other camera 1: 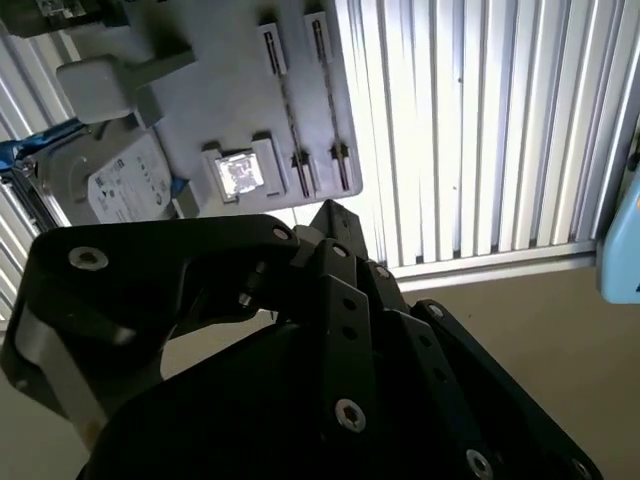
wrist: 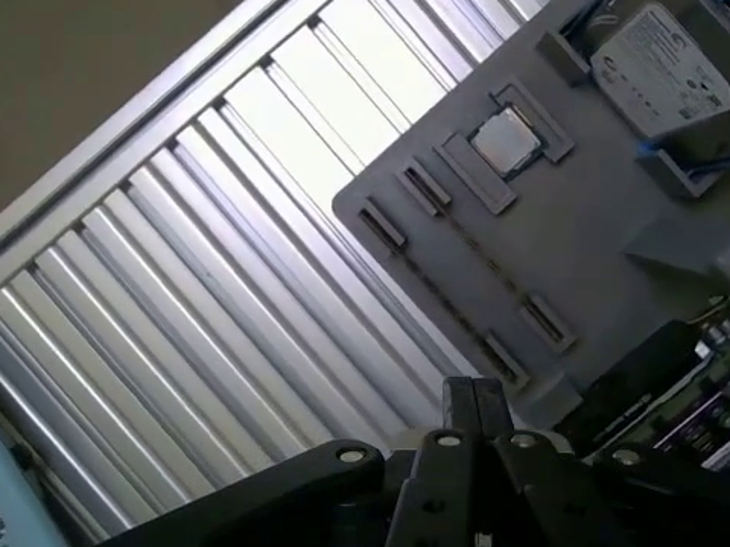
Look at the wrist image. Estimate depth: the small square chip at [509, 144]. 36.1 centimetres.
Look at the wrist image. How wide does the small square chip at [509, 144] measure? 3.3 centimetres.
